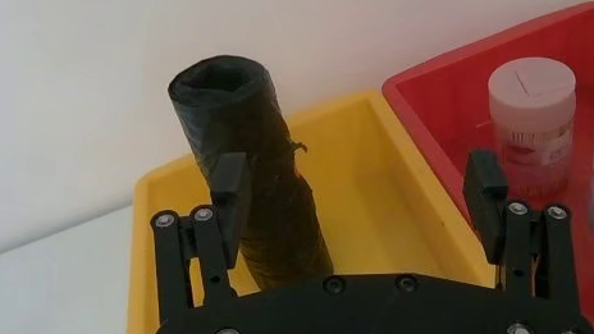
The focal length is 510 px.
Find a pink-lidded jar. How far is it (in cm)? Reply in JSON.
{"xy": [531, 91], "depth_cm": 30.1}
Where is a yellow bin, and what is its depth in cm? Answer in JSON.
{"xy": [389, 220], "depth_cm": 35.9}
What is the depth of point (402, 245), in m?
0.341
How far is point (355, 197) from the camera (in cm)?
38.6
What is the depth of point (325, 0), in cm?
37.7
